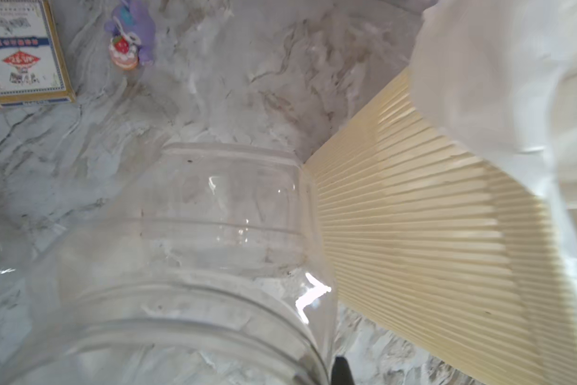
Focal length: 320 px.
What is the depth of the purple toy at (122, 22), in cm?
32.0
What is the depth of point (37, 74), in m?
0.285
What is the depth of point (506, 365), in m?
0.160
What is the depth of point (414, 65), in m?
0.163
